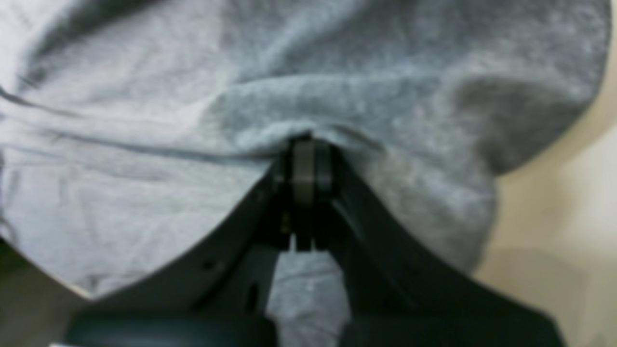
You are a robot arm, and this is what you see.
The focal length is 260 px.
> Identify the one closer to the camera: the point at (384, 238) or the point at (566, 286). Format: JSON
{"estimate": "point at (384, 238)"}
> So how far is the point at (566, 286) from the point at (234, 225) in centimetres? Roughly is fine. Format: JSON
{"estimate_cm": 15}
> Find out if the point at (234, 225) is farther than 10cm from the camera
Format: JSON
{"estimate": false}
